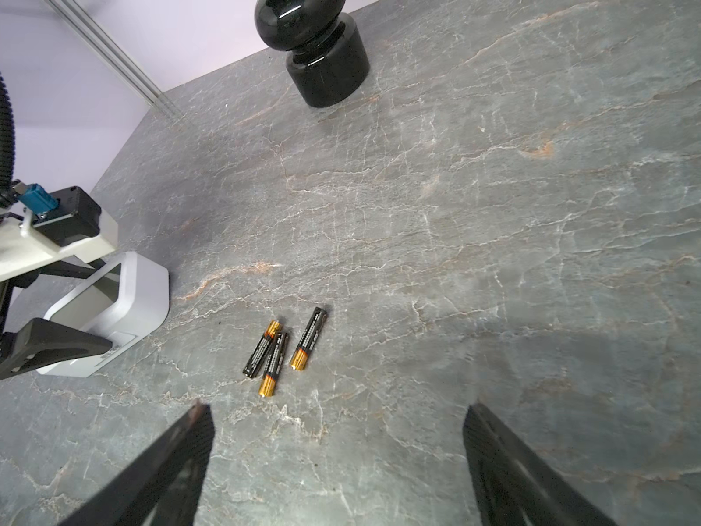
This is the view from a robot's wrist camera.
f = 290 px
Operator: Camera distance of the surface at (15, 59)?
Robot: The depth is 51.5 cm.
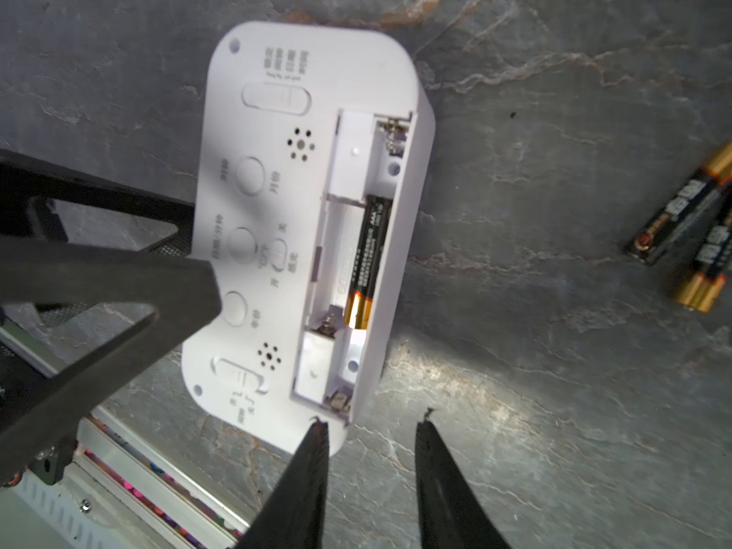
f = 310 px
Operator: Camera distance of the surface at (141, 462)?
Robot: The depth is 22.2 cm.
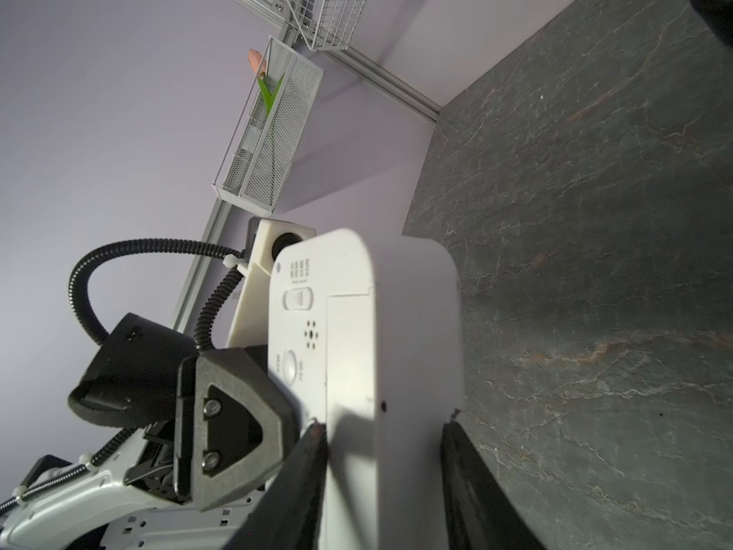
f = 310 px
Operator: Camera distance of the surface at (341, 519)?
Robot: The depth is 8.6 cm.
